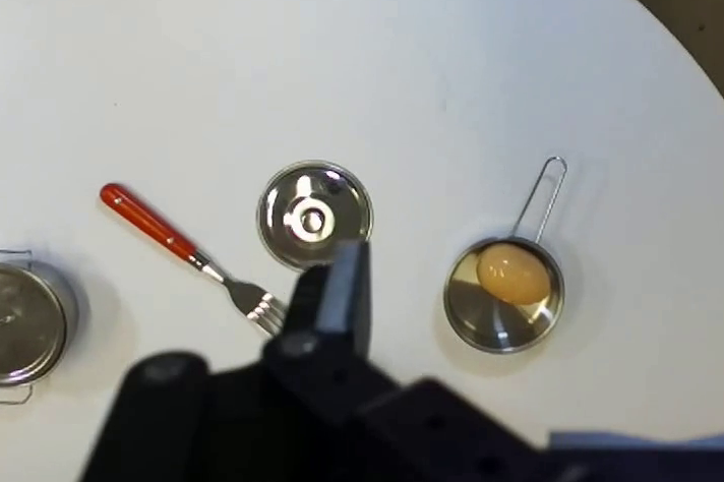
**Starting your eye at the brown egg at (508, 267) in the image and moving it to the steel lid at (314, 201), does your gaze move left or right?**
Left.

**Looking at this photo, which side of the steel lid holds the brown egg at (508, 267), left or right?**
Right.

